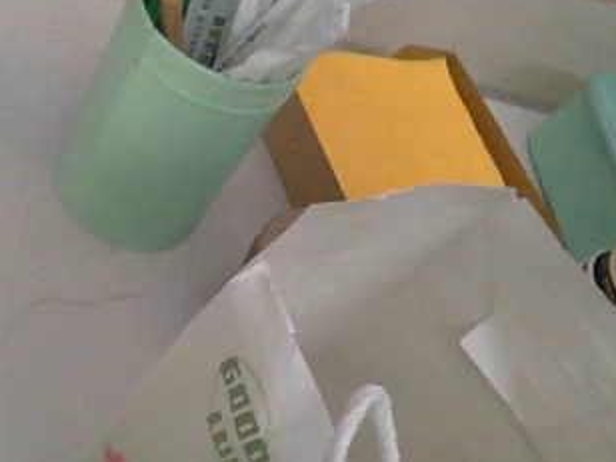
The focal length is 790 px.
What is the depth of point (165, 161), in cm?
44.1
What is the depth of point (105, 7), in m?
0.627
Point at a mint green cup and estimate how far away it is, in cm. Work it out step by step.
Pixel: (167, 131)
Edge pixels: (95, 82), (228, 177)
Size in pixels = √((228 - 95)² + (177 - 82)²) = 163 px
True size ≈ 9.4 cm
Depth = focal length × true size / size in pixels = 790 × 9.4 / 163 = 45.6 cm
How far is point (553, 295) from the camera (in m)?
0.246
